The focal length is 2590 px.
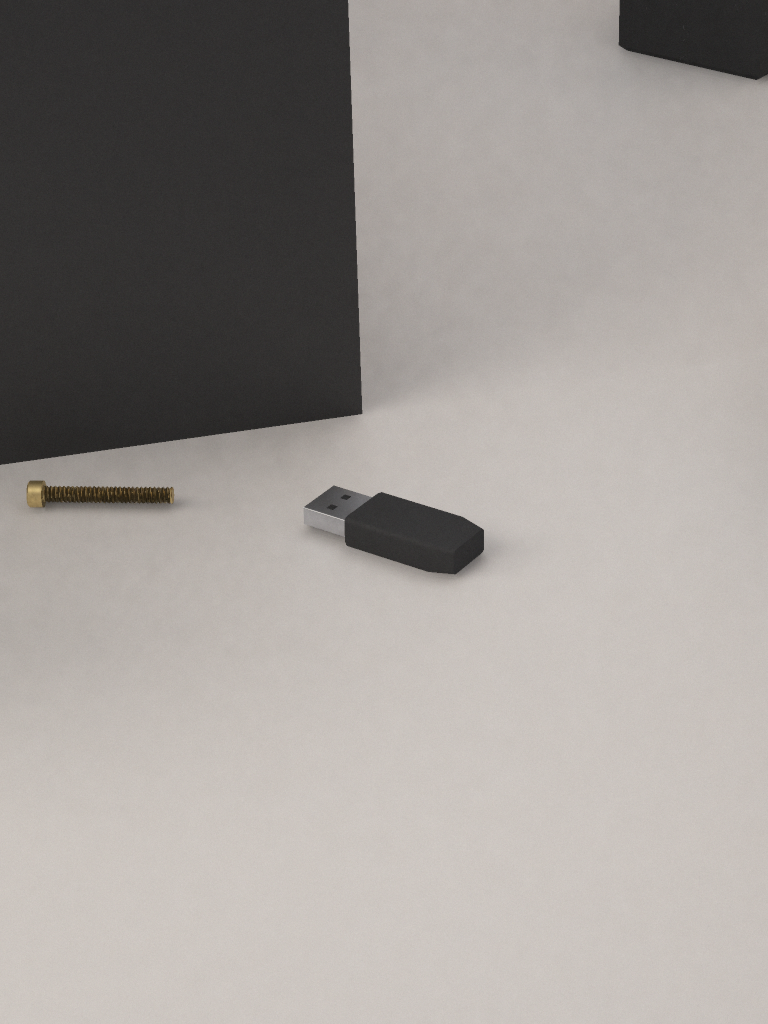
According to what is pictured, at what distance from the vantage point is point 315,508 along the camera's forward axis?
0.57m

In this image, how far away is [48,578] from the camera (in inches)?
22.15

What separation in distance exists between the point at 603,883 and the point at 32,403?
20.6 centimetres

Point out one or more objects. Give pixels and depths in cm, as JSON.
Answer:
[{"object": "bolt", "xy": [94, 494], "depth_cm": 58.7}]

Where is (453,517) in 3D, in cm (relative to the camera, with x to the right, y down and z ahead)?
(1.5, 0.1, 56.6)

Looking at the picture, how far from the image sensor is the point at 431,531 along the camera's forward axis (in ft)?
1.84

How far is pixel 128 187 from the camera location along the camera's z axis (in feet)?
1.92

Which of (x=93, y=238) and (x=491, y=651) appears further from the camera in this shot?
(x=93, y=238)

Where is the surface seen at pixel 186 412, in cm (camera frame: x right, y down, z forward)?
(-4.7, -2.4, 61.4)

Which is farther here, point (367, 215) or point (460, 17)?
point (460, 17)

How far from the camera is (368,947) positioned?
1.478 feet

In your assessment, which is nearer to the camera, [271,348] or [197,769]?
[197,769]

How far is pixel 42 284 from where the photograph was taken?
0.59 metres

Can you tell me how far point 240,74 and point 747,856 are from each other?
8.51 inches

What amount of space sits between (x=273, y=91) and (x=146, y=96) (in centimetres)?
2.9

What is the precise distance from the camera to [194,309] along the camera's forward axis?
0.60 meters

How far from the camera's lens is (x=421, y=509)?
570mm

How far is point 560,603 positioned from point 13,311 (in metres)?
0.14
